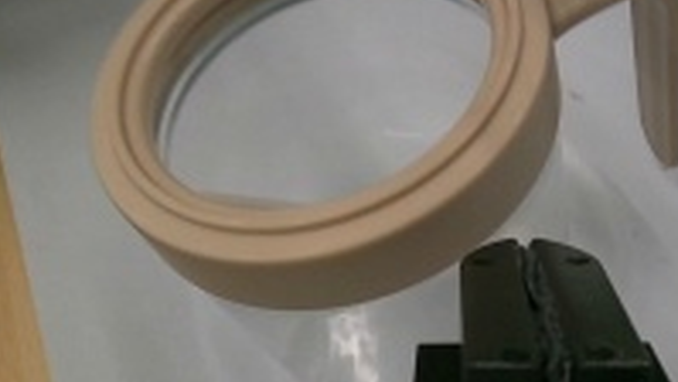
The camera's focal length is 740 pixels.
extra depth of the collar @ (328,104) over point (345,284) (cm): 13.8
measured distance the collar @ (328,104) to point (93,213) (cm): 8.3
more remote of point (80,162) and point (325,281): point (80,162)
